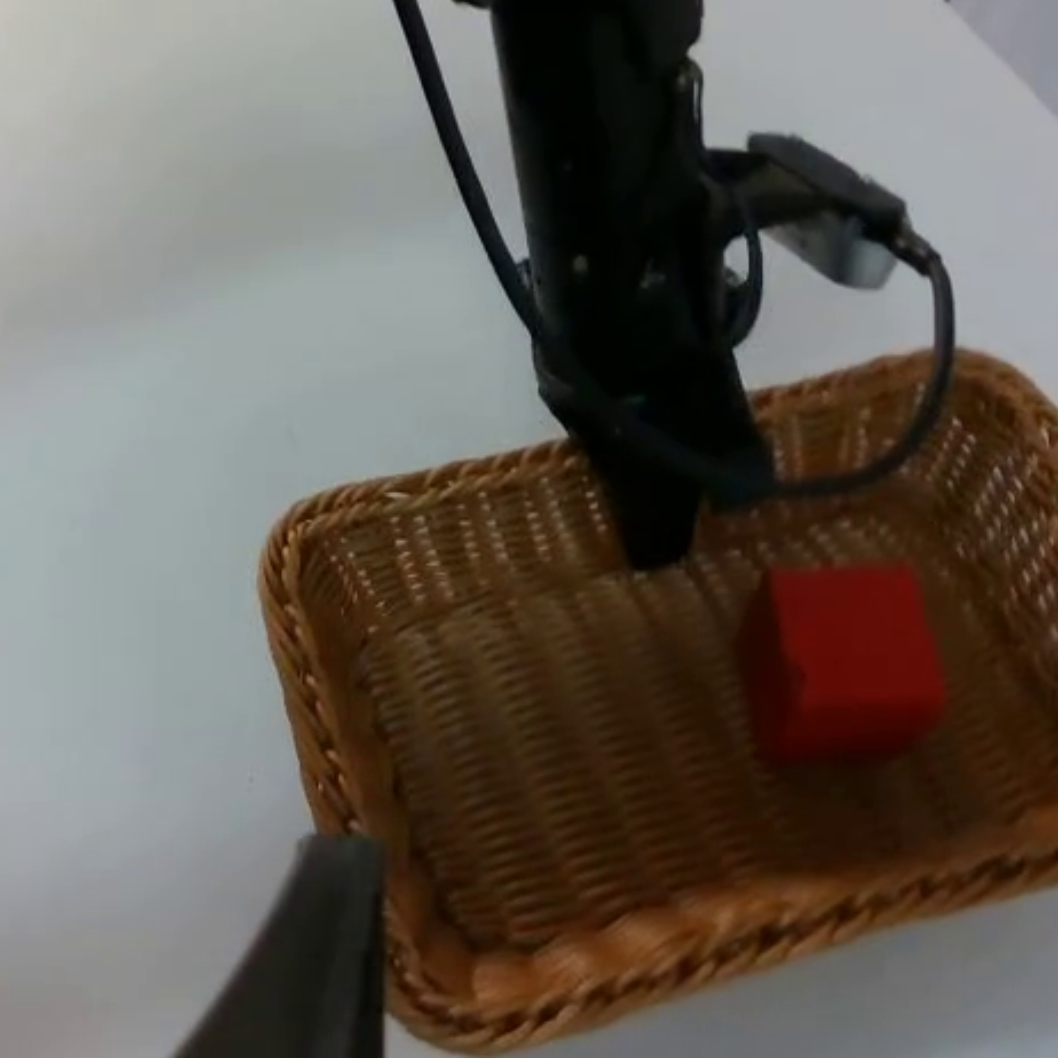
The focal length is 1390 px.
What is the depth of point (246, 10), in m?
0.683
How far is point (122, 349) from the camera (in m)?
0.581
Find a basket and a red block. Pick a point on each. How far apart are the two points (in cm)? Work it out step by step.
Basket: pixel (520, 713), depth ≈ 50.0 cm
Red block: pixel (837, 644), depth ≈ 45.9 cm
Offset across the image ≈ 10.3 cm
Depth offset = 50.0 − 45.9 = 4.1 cm
Straight-line distance = √(offset across the image² + depth offset²) = √(10.3² + 4.1²) = 11.1 cm
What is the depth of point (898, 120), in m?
0.675
